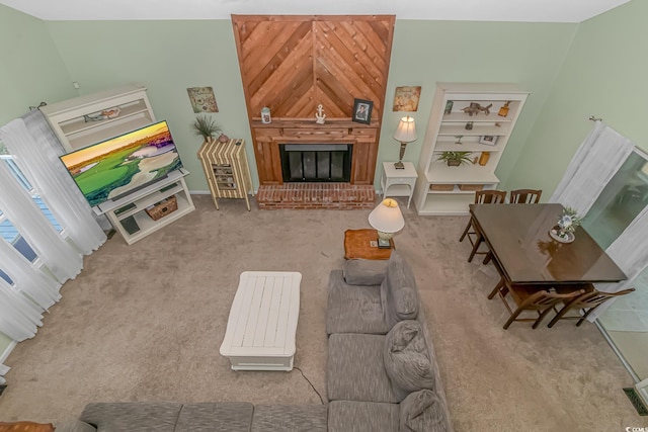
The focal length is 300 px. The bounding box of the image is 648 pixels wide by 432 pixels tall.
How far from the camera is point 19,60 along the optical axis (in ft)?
11.7

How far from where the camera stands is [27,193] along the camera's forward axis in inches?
143

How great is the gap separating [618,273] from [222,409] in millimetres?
4274

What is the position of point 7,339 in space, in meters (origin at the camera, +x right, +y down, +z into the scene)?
(-3.62, 1.41, 3.48)

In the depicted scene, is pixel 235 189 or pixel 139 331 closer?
pixel 139 331

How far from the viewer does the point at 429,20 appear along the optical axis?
3.94 meters

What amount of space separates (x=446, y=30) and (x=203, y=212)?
465 centimetres

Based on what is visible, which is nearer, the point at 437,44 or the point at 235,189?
the point at 437,44

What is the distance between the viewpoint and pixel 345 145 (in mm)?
5047

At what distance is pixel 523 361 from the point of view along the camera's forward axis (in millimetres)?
3416

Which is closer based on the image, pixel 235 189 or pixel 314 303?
pixel 314 303

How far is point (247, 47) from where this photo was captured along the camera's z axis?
4.14 metres

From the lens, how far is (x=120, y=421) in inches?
98.7

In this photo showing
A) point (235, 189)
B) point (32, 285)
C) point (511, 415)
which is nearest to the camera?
point (511, 415)

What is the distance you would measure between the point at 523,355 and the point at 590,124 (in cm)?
295

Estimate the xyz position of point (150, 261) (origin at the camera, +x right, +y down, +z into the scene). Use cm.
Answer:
(-259, 68, 455)

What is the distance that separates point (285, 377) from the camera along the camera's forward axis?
3.29m

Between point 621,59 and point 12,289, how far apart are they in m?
7.25

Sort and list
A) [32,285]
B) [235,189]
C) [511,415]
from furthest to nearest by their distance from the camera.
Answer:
[235,189] > [32,285] > [511,415]

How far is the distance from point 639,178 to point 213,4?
525 cm

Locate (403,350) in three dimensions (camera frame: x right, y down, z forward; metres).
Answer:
(0.69, 1.17, 2.64)

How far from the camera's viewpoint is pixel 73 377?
10.8 feet

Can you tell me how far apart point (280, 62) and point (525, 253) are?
13.2ft
